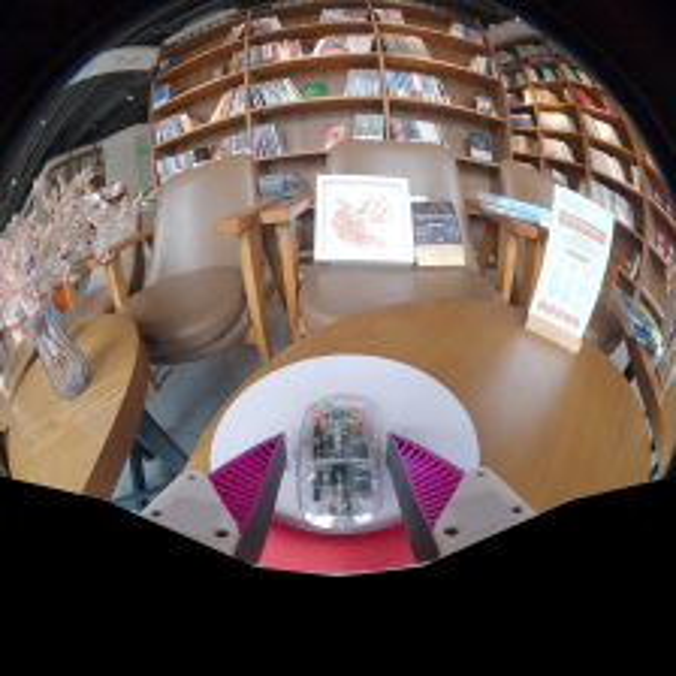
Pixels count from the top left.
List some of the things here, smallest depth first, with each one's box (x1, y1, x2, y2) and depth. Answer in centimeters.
1. transparent computer mouse: [296, 395, 383, 531]; 17.1 cm
2. white round mat: [211, 353, 480, 534]; 24.3 cm
3. brown leather chair: [299, 142, 501, 332]; 63.3 cm
4. brown leather chair: [106, 154, 275, 365]; 68.9 cm
5. dark book: [410, 202, 465, 266]; 73.1 cm
6. white framed picture: [314, 175, 413, 263]; 75.6 cm
7. dark book: [468, 133, 492, 160]; 127.5 cm

